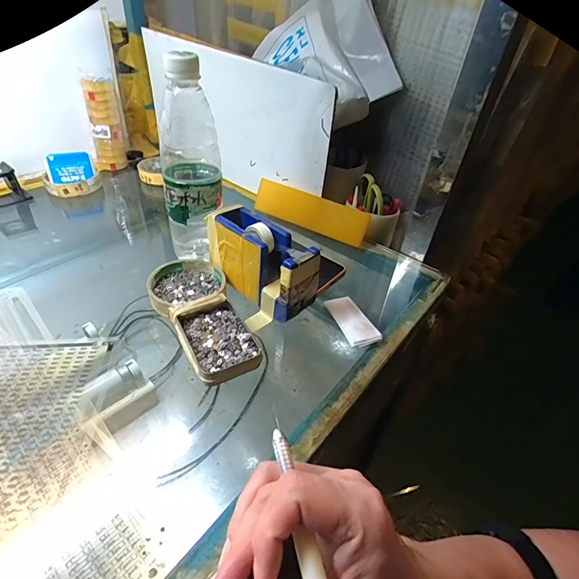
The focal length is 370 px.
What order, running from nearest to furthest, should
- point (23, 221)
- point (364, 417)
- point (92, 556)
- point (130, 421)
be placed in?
point (92, 556) → point (130, 421) → point (23, 221) → point (364, 417)

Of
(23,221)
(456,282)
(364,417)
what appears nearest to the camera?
(23,221)

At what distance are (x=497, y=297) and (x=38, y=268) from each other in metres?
1.159

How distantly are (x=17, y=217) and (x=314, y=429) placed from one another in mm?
618

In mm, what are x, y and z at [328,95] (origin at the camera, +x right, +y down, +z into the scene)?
(49, -246, 467)

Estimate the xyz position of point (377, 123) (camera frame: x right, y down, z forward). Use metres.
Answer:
(0.138, -0.259, 0.572)

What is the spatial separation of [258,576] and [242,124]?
584mm

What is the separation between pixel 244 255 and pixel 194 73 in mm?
177

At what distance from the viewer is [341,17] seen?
53.4cm

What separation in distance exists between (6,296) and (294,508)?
0.400 metres

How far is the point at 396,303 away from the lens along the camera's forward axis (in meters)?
0.588

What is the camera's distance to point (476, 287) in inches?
40.62

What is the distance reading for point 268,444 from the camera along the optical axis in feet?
1.566

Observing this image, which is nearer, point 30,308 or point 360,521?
point 360,521

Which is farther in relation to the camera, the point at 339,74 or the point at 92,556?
the point at 339,74

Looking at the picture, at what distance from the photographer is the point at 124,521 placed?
9.44 inches

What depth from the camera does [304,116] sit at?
0.505m

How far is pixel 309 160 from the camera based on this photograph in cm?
53.4

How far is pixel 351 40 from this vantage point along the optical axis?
528mm

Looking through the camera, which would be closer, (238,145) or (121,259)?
(238,145)

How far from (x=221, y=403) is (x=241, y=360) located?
0.191 metres

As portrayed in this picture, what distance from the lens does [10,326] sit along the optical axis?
36.6 centimetres

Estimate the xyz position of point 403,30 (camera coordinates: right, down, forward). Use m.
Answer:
(0.155, -0.351, 0.497)
